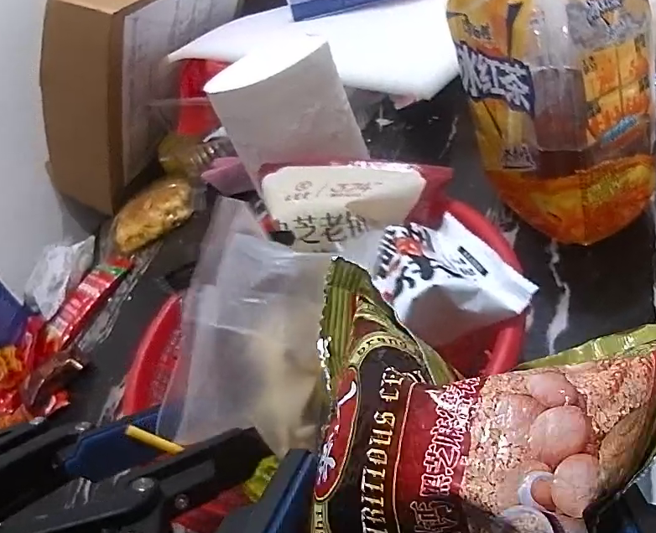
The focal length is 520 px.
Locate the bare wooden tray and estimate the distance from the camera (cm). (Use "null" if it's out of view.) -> null
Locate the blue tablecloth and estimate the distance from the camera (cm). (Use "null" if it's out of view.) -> null
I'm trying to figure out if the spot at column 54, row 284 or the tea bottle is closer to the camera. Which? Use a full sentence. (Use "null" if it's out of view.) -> Depth-wise, of the spot at column 54, row 284 and the tea bottle, the nearer is the tea bottle.
